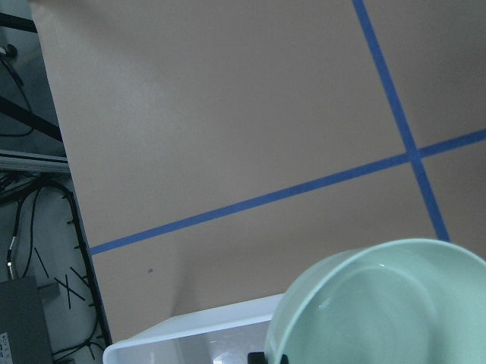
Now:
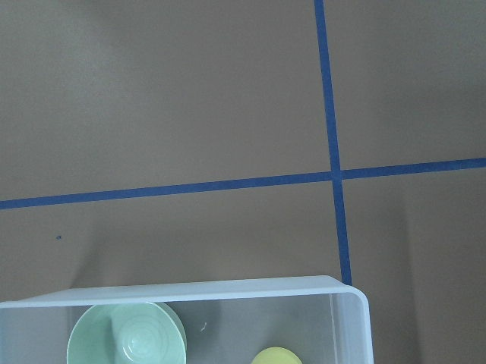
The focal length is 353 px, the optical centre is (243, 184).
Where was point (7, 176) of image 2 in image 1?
[93, 224]
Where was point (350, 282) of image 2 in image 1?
hidden
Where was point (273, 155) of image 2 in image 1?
[340, 148]
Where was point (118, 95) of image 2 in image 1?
[174, 126]
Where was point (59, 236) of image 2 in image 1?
[150, 270]
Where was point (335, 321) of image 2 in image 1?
hidden
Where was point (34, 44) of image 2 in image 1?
[89, 97]
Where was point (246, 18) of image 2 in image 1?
[280, 17]
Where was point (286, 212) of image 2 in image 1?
[367, 205]
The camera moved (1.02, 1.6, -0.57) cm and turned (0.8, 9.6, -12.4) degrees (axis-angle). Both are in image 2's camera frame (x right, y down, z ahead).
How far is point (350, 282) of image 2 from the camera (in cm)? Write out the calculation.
In image 1: hidden, so can't triangulate
Depth ≈ 36.8 cm
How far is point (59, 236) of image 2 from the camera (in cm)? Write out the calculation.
In image 1: (150, 270)
Lens distortion: small
With the camera's turn undone = (150, 270) rotated by (-0.8, -9.6, 12.4) degrees = (65, 251)
Shift in y = 251 - 236 = 15 px
Pixels from centre = 251 - 184 = 67 px
Depth = (focal length * move down - pixels from centre * move ahead) / shift = (353 * 1.6 - 67 * (-0.57)) / 15 = (564.8 - (-38.19)) / 15 = 602.99 / 15 = 40.2 cm
